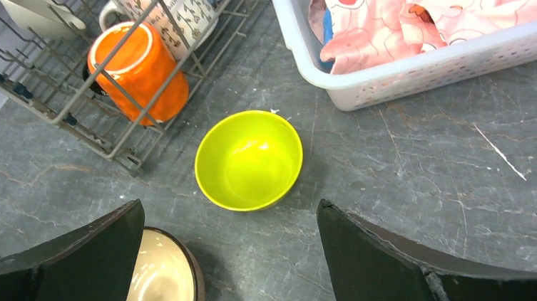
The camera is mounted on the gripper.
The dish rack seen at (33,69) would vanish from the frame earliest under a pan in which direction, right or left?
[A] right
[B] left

[A]

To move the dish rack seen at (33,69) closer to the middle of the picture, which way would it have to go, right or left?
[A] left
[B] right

[B]

